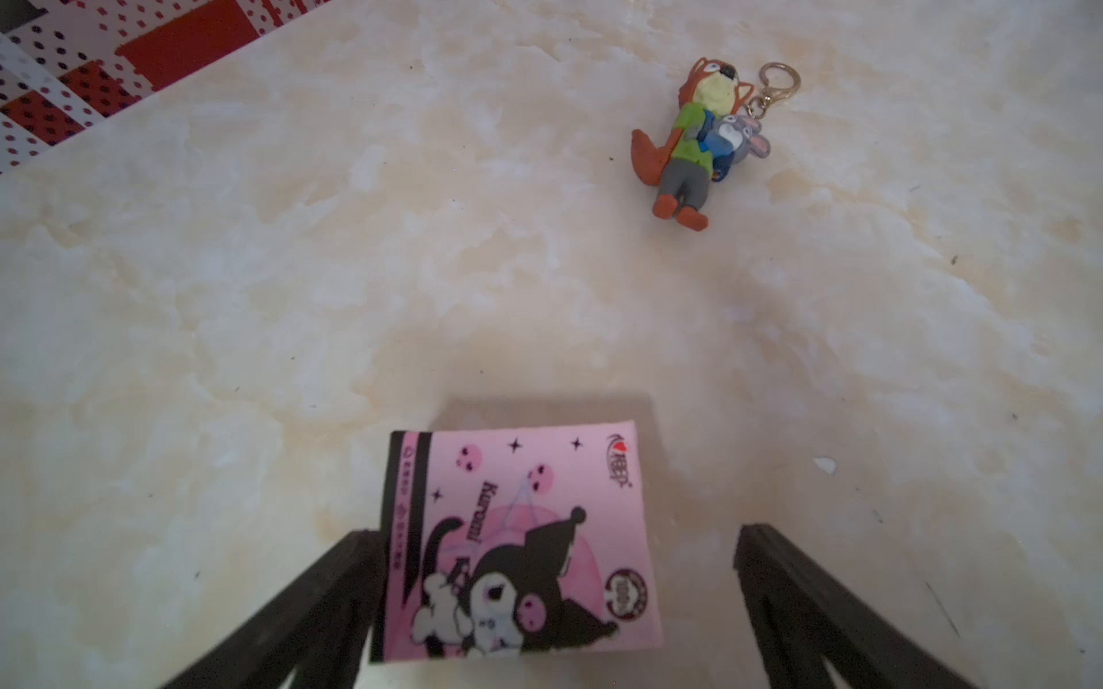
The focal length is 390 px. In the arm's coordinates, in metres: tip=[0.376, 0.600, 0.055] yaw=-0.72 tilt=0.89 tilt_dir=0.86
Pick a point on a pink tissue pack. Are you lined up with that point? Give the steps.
Pink tissue pack: at (516, 543)
Going straight down, the gripper lands at: (555, 559)
Error right in the image ≈ -0.010 m
Error up in the image ≈ 0.004 m
Image right, in the arm's axes = (cos(yaw), sin(yaw)) = (cos(-0.72), sin(-0.72)) = (0.752, -0.659)
Image up, in the arm's axes = (-sin(yaw), cos(yaw)) = (0.659, 0.752)
Move = error right * image right + error up * image up = -0.010 * (0.752, -0.659) + 0.004 * (0.659, 0.752) = (-0.005, 0.010) m
Target = tip + move = (0.376, 0.600) + (-0.005, 0.010) = (0.371, 0.610) m
Distance to move = sqrt((-0.005)^2 + 0.010^2) = 0.011 m
Lined up (within 0.02 m)? 0.011 < 0.02, so yes
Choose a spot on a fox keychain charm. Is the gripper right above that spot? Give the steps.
Fox keychain charm: at (693, 143)
Going straight down, the gripper lands at: (555, 559)
Error right in the image ≈ 0.055 m
Error up in the image ≈ 0.142 m
Image right, in the arm's axes = (cos(yaw), sin(yaw)) = (cos(-0.72), sin(-0.72)) = (0.752, -0.659)
Image up, in the arm's axes = (-sin(yaw), cos(yaw)) = (0.659, 0.752)
Move = error right * image right + error up * image up = 0.055 * (0.752, -0.659) + 0.142 * (0.659, 0.752) = (0.135, 0.071) m
Target = tip + move = (0.376, 0.600) + (0.135, 0.071) = (0.511, 0.671) m
Distance to move = sqrt(0.135^2 + 0.071^2) = 0.153 m
Lined up (within 0.02 m)? 0.153 >= 0.02, so no
